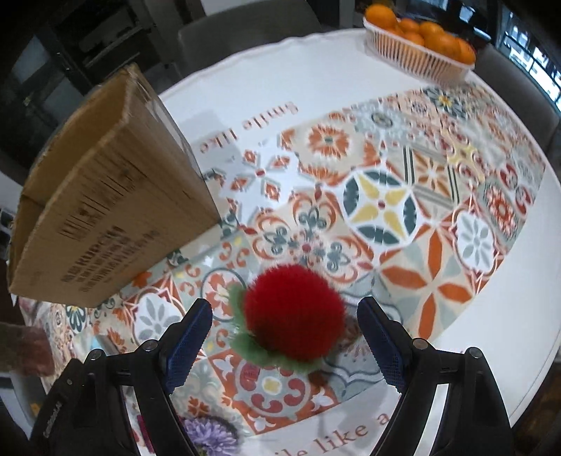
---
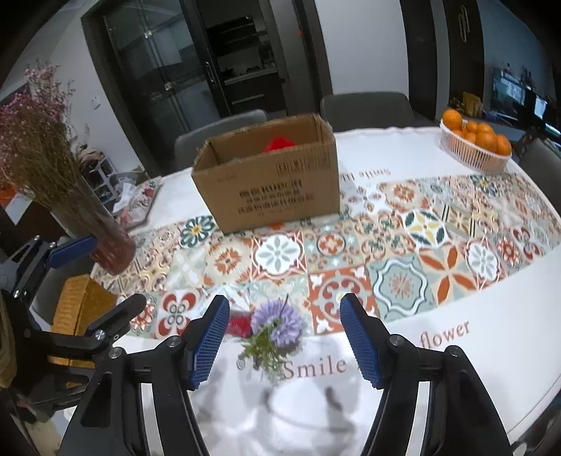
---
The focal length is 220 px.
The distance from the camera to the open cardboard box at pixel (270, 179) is 32.5 cm.
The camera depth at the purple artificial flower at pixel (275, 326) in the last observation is 24.5 cm.
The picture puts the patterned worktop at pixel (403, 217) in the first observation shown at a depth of 19.8 cm.
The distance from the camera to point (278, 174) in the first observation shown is 22.6 cm.
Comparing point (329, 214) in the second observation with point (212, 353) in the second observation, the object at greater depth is point (329, 214) in the second observation.
